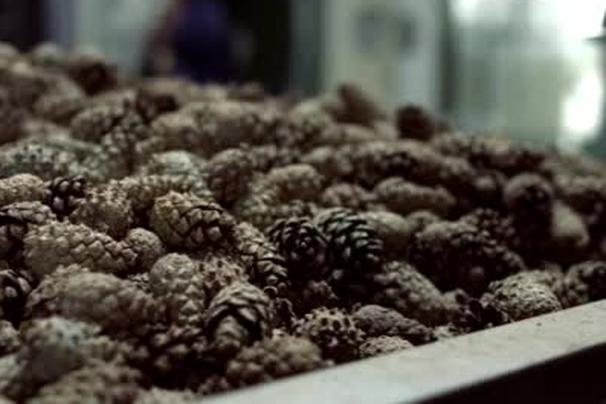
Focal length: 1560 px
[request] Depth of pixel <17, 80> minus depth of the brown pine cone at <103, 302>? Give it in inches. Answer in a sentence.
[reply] Depth-wise, pixel <17, 80> exceeds the brown pine cone at <103, 302> by 7.5 inches.
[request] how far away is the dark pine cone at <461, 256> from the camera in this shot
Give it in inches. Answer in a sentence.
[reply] Along the camera's viewing axis, the dark pine cone at <461, 256> is 29.1 inches out.
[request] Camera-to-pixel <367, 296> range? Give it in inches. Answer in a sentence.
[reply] The distance between the camera and pixel <367, 296> comes out to 28.1 inches.
